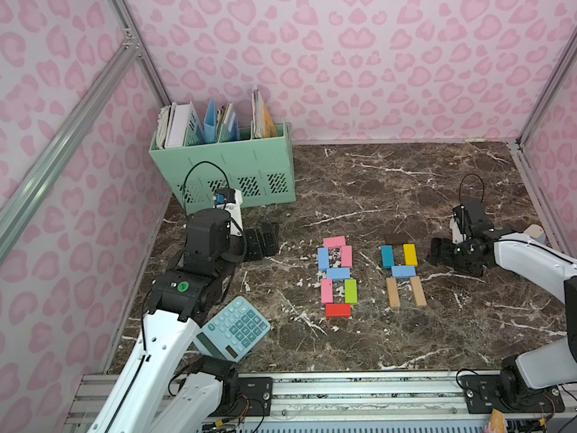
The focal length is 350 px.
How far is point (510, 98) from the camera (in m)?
1.14
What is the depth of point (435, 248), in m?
0.86
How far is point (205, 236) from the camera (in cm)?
53.5
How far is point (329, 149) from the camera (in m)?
1.23
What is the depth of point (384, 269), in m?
0.94
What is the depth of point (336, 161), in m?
1.19
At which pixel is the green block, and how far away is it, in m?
(350, 286), 0.901 m
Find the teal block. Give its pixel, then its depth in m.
(387, 250), 0.966 m
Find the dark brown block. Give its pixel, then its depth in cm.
(391, 238), 99.5 cm
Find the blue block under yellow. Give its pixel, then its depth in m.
(401, 271), 0.924 m
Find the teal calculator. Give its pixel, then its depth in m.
(240, 317), 0.844 m
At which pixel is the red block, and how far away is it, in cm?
(335, 309), 86.9 cm
